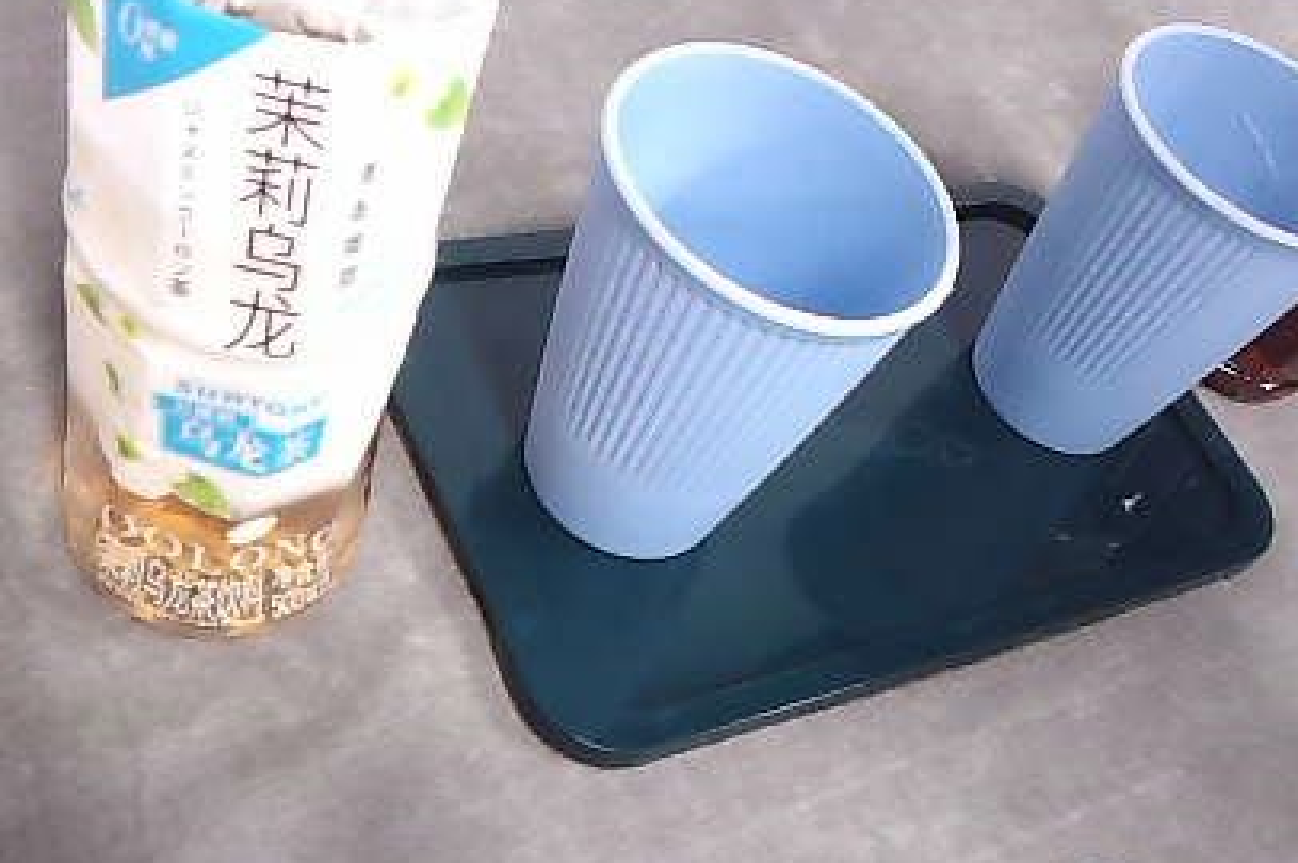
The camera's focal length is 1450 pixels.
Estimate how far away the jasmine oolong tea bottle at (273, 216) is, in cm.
24.0
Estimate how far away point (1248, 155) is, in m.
0.420
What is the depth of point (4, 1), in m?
0.409
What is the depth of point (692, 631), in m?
0.368
